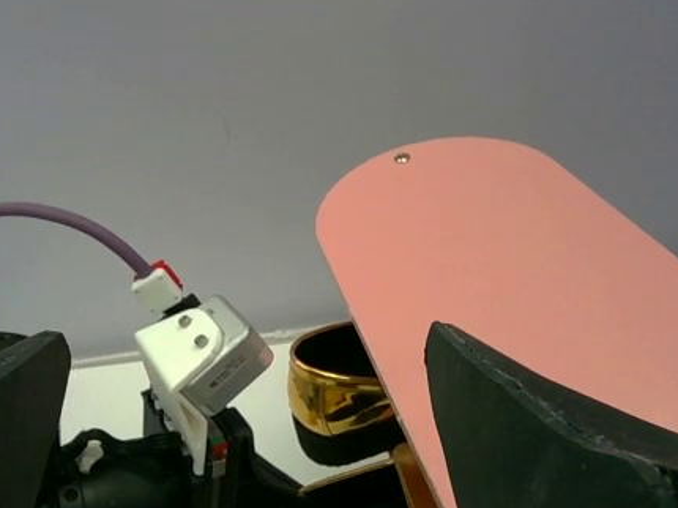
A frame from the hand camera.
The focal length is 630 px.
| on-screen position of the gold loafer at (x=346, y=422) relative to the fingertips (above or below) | Below |
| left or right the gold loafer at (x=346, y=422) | Right |
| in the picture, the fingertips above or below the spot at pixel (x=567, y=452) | Above |
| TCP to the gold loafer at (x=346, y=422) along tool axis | 12.0 cm |
